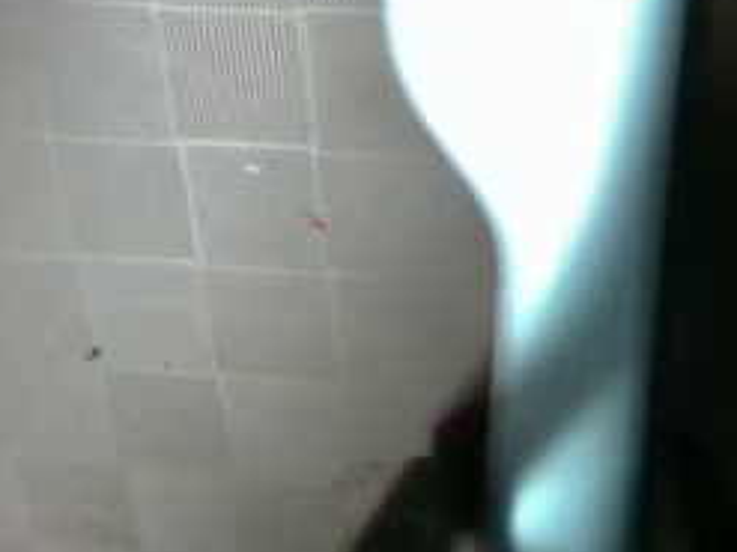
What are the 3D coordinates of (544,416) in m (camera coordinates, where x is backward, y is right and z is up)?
(-0.089, 0.016, -0.013)

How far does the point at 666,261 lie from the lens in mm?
82

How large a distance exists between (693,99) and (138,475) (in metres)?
0.07

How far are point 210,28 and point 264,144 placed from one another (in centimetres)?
1.1

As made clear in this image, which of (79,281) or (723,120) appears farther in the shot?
(79,281)

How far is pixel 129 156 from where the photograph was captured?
0.09m

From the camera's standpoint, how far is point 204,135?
0.09 metres

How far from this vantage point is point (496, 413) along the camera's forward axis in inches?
3.63

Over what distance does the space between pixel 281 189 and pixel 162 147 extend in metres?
0.01

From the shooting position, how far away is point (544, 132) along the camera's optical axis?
0.258 ft

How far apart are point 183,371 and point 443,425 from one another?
26mm

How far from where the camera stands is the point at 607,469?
9.0 centimetres

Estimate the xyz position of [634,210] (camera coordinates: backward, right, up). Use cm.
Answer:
(-7.9, 2.2, 0.5)

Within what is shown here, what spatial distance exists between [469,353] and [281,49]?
33 millimetres

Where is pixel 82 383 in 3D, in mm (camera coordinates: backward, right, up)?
(-107, -28, -11)

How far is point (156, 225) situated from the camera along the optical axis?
95mm

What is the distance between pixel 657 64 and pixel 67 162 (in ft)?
0.18

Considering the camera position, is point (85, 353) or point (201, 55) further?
point (85, 353)

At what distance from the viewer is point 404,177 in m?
0.09

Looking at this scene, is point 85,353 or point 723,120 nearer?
point 723,120

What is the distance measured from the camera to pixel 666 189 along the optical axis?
78 mm
